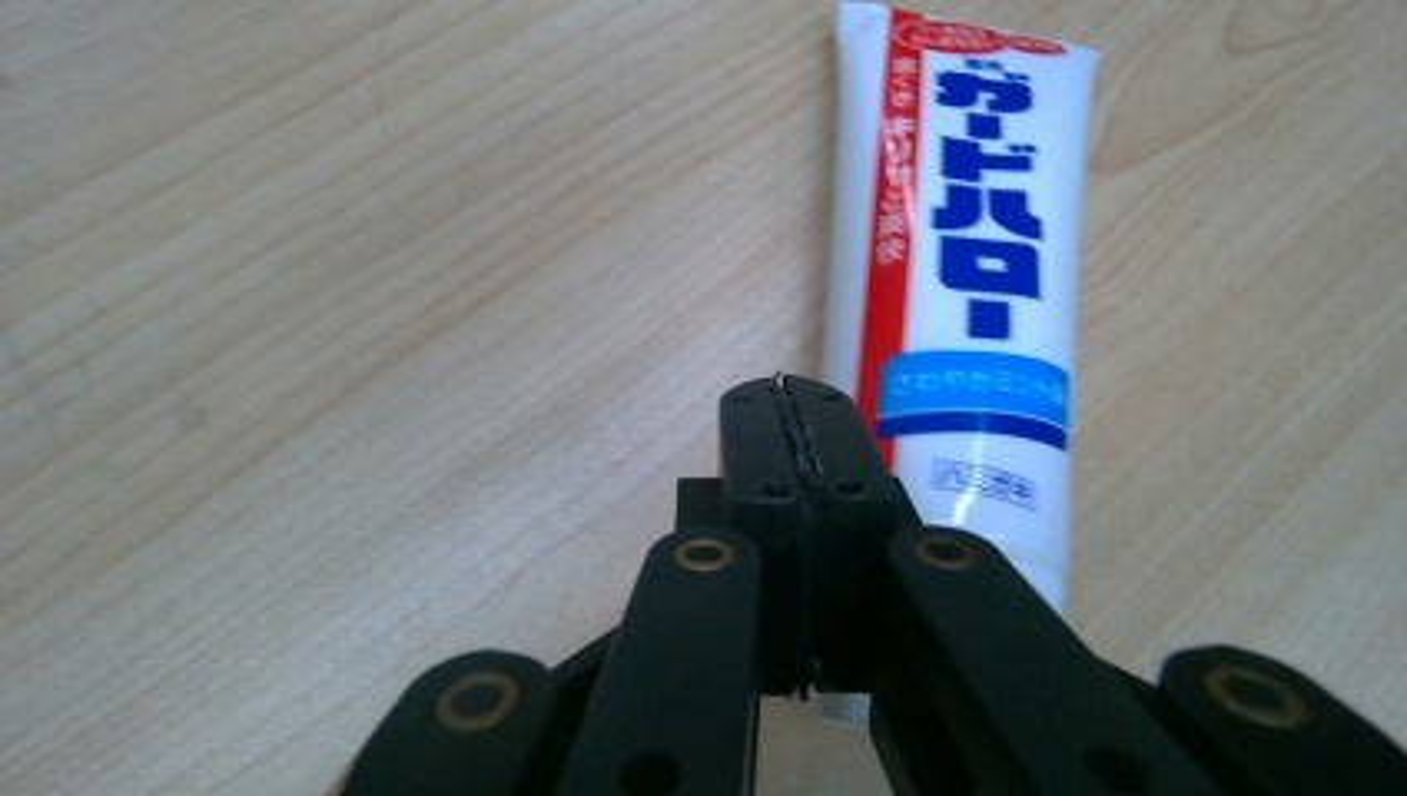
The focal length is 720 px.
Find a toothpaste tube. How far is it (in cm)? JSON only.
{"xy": [963, 94], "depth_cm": 14.4}
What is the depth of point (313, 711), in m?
0.121
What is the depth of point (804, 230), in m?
0.156
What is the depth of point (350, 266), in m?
0.148
